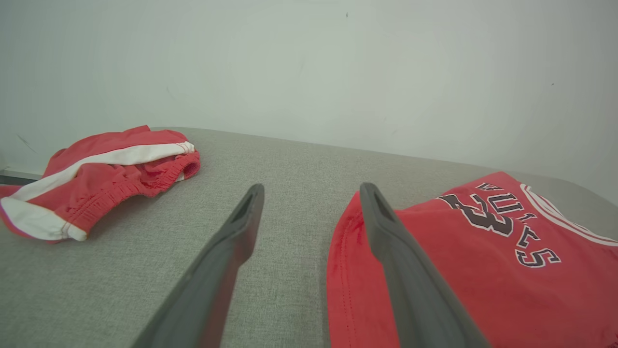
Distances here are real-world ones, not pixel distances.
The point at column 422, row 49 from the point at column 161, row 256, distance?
0.648 m

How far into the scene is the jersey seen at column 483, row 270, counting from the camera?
0.205 m

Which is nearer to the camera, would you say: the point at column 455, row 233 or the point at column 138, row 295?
the point at column 138, row 295

